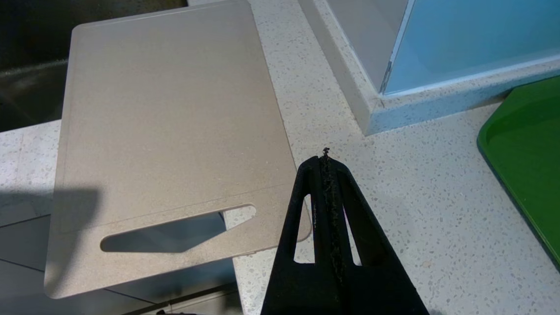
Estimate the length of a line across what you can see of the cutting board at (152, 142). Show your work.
True size ~ 26.2 cm
Edges: (57, 164), (279, 113)
Size in the image = sqrt((279 - 57)**2 + (164 - 113)**2) = 228 px
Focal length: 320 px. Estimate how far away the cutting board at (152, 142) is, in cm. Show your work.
Distance from the camera = focal length * true size / size in the image = 320 * 26.2 / 228 = 36.8 cm
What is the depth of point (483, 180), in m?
0.345
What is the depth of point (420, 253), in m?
0.308
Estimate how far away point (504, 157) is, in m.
0.359
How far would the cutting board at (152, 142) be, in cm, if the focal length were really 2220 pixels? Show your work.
Distance from the camera = focal length * true size / size in the image = 2220 * 26.2 / 228 = 255.1 cm
